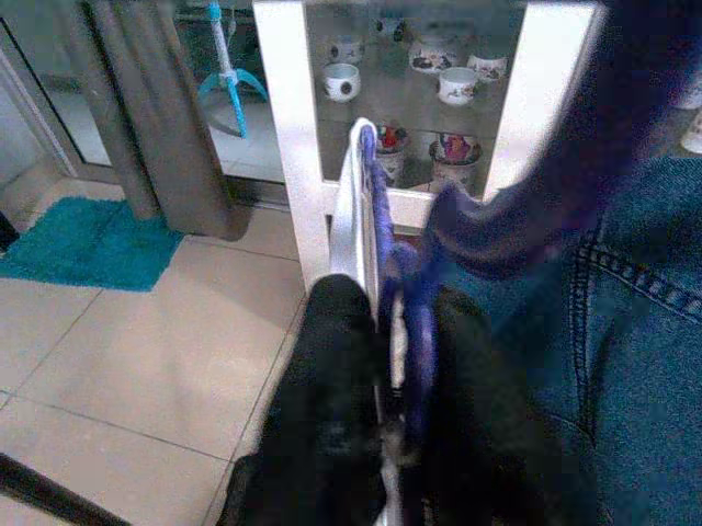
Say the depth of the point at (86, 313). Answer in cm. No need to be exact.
108 centimeters
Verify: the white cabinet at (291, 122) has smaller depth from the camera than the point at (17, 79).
Yes
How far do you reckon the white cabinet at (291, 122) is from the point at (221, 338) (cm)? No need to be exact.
61 centimeters
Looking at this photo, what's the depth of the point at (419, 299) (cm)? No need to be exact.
7 centimeters
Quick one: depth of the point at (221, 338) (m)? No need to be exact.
1.02 meters
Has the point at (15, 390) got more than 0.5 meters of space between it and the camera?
Yes
